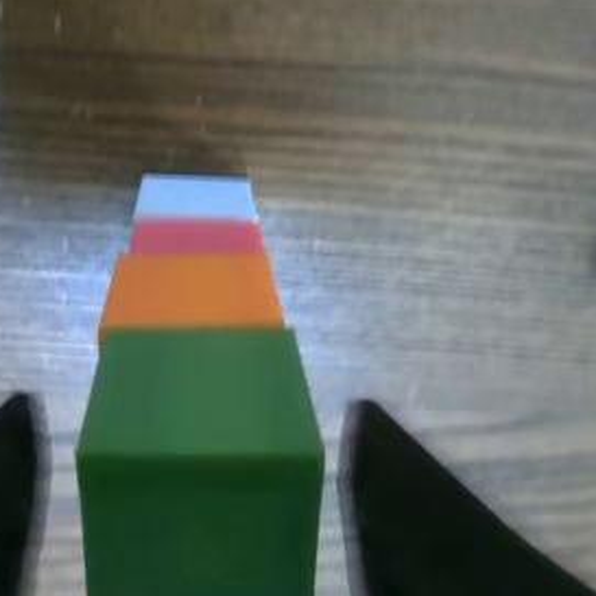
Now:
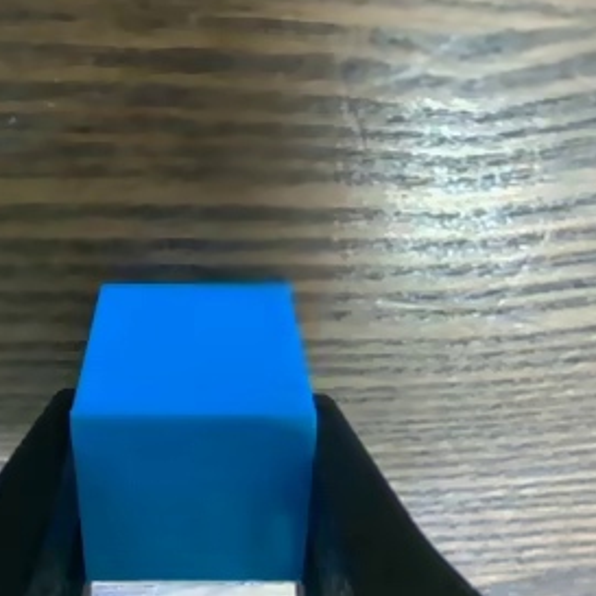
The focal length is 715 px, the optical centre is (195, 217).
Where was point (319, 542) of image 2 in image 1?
on the gripper
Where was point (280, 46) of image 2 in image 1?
out of view
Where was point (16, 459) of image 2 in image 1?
on the gripper
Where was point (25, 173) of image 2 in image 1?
out of view
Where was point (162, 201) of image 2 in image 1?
out of view
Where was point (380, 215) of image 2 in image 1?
out of view
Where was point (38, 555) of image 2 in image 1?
on the gripper
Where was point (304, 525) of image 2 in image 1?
on the gripper
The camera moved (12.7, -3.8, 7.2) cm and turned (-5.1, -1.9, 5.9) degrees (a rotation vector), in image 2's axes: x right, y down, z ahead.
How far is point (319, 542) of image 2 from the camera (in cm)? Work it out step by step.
Match in image 1: it moves with the camera, so can't triangulate
Depth by eye: about 7.8 cm
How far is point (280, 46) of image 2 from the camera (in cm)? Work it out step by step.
Match in image 1: out of view, so can't triangulate
Depth by eye: about 8.4 cm
